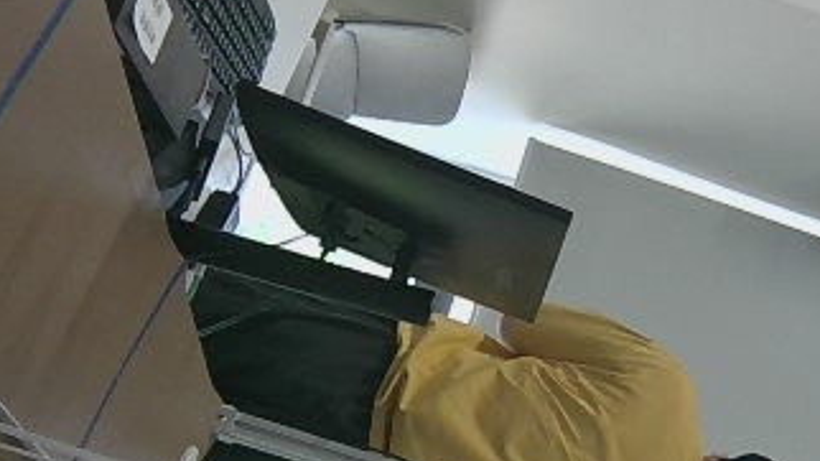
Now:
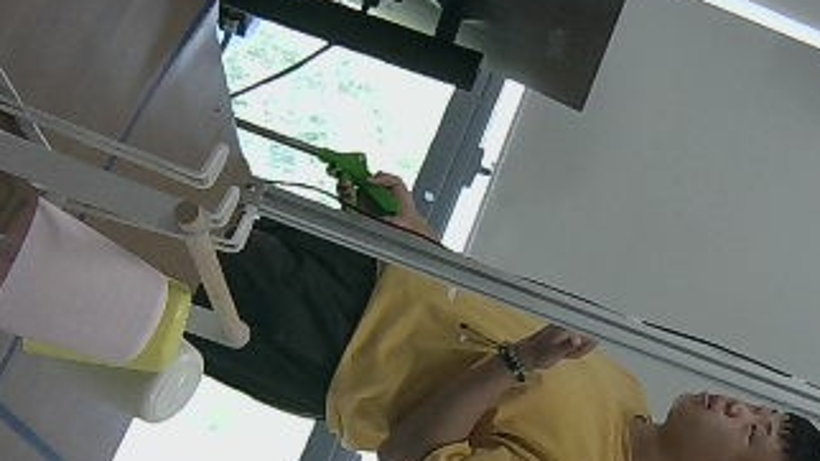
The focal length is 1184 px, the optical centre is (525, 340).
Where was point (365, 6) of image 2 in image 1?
[324, 252]
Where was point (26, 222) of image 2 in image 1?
out of view
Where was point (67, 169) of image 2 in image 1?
out of view
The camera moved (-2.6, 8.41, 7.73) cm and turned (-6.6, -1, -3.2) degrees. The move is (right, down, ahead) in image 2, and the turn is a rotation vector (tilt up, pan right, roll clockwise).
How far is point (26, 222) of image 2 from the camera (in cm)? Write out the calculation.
Match in image 1: out of view, so can't triangulate
Depth ≈ 62.3 cm
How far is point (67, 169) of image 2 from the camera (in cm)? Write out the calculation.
Match in image 1: out of view, so can't triangulate
Depth ≈ 63.6 cm
